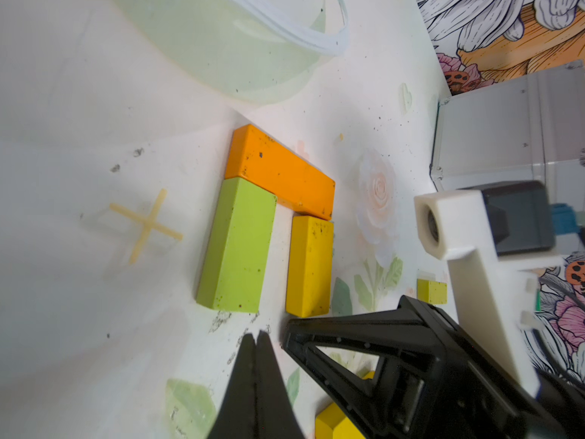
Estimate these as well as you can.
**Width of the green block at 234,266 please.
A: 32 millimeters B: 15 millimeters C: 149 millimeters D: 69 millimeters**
A

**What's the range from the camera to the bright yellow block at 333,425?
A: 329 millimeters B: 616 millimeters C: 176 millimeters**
C

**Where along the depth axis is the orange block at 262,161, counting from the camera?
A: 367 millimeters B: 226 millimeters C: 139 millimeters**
C

